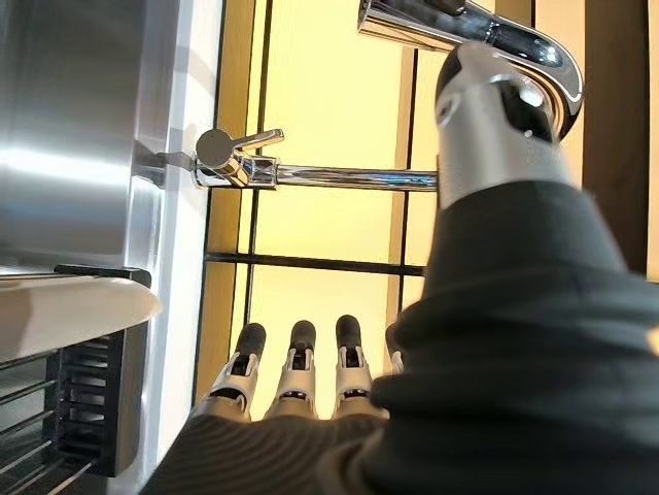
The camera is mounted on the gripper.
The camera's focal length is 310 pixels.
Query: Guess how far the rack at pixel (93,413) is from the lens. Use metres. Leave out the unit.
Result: 0.312
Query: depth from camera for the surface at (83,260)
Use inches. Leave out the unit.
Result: 13.0
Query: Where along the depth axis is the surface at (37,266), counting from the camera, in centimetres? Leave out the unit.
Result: 32.8
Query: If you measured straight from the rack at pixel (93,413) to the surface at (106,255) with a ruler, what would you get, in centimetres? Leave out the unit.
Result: 15.8
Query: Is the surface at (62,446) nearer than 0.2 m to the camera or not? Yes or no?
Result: No.
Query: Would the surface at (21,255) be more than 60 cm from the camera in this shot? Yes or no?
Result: No.
